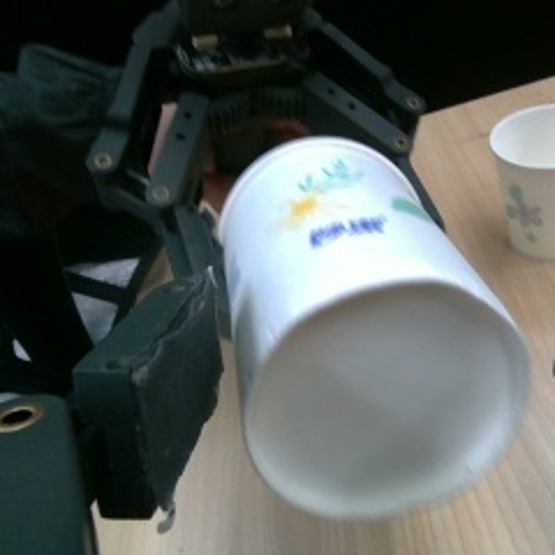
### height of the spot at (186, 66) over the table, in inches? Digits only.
7.7

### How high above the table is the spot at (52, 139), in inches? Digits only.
6.1

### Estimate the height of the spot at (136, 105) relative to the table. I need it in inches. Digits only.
7.5

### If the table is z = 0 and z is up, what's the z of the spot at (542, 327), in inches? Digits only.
0.0

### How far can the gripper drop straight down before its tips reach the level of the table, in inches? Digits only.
6.4

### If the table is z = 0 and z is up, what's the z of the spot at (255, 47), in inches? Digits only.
7.5

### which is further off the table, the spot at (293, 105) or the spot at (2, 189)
spot at (293, 105)

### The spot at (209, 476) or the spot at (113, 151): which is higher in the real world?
spot at (113, 151)

